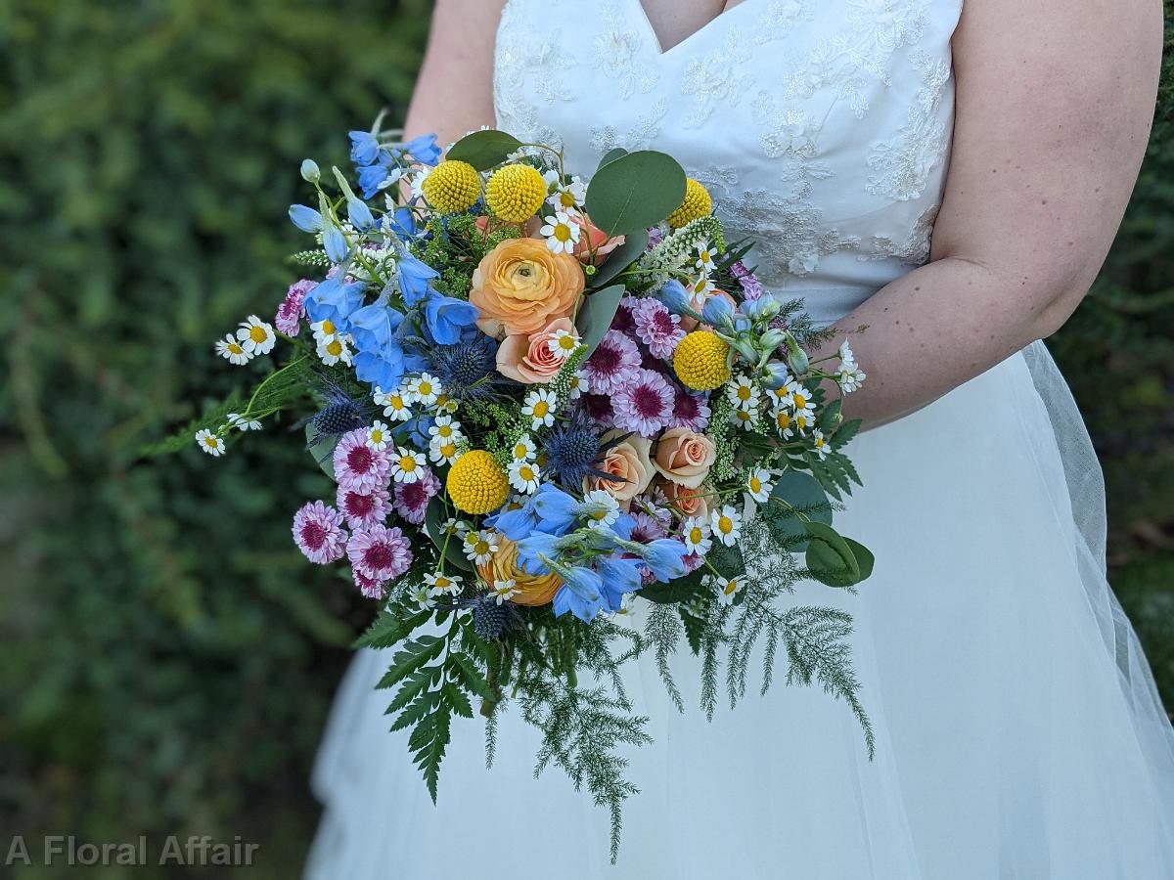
Euclidean distance the eucalyptus leaf at [635, 192] to the orange ranunculus at [524, 286]	79 mm
measured depth of the orange ranunculus at [524, 286]	742 mm
the surface at [1021, 543] depth estimate	984 mm
